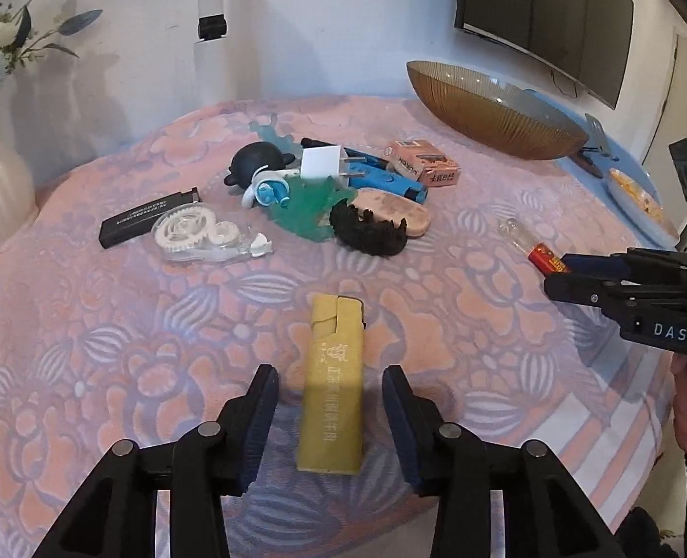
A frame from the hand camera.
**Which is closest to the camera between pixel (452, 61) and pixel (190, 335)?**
pixel (190, 335)

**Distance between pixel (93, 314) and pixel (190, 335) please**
approx. 7.2 cm

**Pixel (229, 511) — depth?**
approx. 8.2 cm

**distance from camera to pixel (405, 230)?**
approx. 17.9 cm

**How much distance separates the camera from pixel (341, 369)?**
approx. 11.7 cm

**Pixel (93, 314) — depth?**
approx. 12.9 cm

